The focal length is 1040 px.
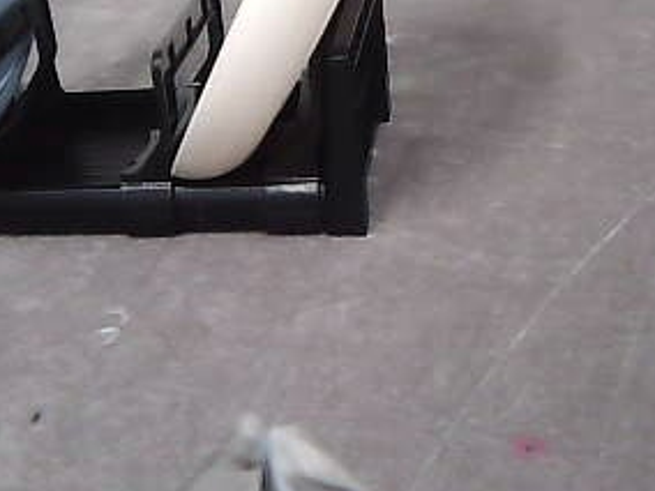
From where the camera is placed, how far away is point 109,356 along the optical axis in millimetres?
374

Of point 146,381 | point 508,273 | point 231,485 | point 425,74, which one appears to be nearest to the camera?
point 231,485

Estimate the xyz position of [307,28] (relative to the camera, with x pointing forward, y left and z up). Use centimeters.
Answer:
(36.7, 0.7, 7.7)

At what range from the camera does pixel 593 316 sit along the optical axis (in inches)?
14.36

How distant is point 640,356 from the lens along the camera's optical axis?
0.34 m

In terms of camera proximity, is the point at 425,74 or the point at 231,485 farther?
the point at 425,74

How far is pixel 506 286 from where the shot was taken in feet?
1.26

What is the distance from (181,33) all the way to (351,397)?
0.21 m

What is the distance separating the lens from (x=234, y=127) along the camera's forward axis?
40.0 cm

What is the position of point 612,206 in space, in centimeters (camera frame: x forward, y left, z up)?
(42.5, -11.4, 1.6)

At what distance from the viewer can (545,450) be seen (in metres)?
0.31

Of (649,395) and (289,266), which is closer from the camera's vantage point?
(649,395)

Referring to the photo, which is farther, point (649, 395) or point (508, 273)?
point (508, 273)

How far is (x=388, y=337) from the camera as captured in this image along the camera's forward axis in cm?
36.7

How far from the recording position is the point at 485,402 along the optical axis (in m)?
0.33

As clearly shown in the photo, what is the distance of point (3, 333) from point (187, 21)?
17.1 centimetres

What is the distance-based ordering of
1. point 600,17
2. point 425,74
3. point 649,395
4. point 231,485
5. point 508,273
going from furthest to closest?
point 600,17 → point 425,74 → point 508,273 → point 649,395 → point 231,485

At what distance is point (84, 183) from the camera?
440 millimetres

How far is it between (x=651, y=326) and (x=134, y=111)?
0.28 m

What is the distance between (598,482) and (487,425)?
0.04 meters

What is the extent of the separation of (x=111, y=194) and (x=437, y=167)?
0.14 m

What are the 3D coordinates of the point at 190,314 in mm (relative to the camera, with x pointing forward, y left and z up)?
(390, 52, -26)

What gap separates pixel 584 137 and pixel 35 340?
257mm
